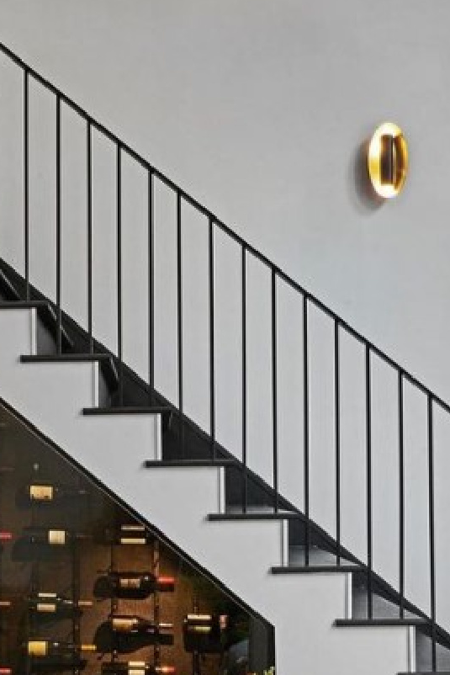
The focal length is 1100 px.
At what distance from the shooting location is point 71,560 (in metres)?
3.83

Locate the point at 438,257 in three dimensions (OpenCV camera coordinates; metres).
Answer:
(0.98, -0.36, 5.08)

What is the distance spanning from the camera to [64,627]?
12.5 ft

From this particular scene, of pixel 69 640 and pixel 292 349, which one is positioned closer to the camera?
pixel 69 640

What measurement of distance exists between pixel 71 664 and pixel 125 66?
2733mm

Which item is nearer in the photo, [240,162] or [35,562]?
[35,562]

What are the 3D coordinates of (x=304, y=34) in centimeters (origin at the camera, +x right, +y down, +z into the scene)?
(36, -136, 517)

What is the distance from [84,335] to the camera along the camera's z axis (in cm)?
482

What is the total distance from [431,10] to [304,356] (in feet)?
7.16

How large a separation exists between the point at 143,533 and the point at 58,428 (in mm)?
468

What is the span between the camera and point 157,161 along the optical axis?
16.9 ft

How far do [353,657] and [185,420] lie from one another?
118 cm

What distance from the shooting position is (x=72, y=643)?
12.5ft

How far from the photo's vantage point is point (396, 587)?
192 inches

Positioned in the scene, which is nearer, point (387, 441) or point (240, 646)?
point (240, 646)

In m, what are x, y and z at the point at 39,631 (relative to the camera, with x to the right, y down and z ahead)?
(-0.65, 1.02, 3.79)

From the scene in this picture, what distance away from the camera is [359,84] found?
5.15 metres

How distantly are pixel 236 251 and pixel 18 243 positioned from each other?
98cm

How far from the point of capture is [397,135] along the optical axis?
5.10 meters

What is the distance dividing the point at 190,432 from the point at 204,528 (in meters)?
0.97

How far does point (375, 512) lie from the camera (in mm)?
4939
